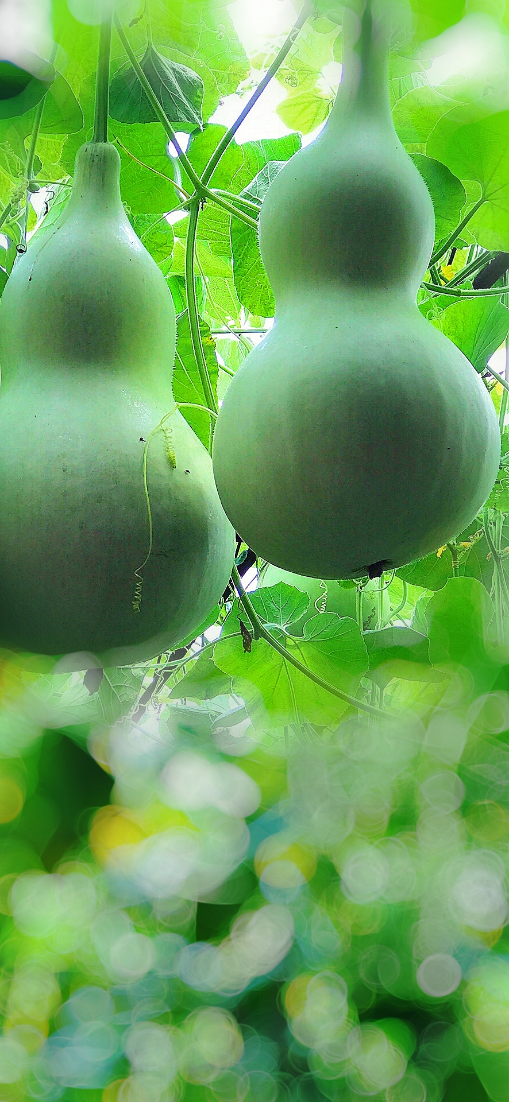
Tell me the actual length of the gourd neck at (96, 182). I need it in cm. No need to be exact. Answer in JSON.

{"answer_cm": 5}

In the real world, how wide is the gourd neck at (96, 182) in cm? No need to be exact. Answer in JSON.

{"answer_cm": 3}

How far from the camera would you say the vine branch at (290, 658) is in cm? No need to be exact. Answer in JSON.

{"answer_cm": 102}

